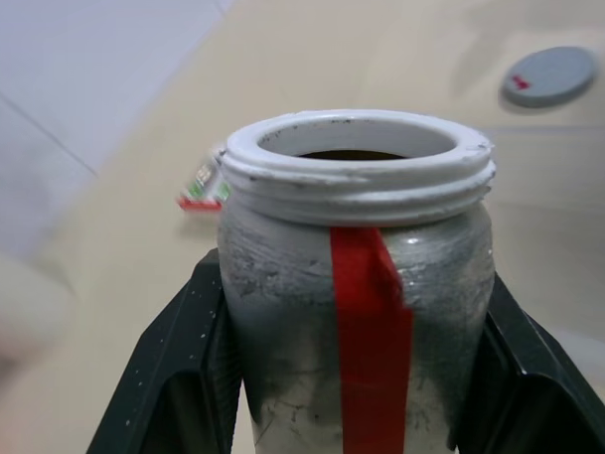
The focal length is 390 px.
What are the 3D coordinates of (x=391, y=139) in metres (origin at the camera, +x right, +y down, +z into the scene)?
(0.016, -0.016, 0.072)

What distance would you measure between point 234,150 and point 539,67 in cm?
30.9

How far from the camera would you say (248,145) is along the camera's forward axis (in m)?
0.06

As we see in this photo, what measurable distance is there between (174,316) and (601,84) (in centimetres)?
30.1

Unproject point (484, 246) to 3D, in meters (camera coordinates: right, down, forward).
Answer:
(0.028, 0.003, 0.061)

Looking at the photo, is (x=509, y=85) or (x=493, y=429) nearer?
(x=493, y=429)

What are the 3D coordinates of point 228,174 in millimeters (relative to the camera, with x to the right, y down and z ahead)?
(-11, -8, 60)

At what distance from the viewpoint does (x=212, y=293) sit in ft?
0.23

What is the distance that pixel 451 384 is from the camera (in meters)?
0.06

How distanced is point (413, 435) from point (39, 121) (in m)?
0.61

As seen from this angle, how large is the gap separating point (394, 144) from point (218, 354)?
0.05m

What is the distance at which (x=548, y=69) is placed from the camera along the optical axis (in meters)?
0.28

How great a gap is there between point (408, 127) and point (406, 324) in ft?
0.12

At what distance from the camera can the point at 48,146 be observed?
53.2 centimetres

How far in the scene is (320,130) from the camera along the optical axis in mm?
73

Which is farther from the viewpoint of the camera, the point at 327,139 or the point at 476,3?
the point at 476,3

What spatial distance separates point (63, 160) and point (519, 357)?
2.038 ft

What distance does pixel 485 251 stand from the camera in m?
0.06

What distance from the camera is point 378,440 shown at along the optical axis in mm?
63

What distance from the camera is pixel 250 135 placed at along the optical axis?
0.218 ft
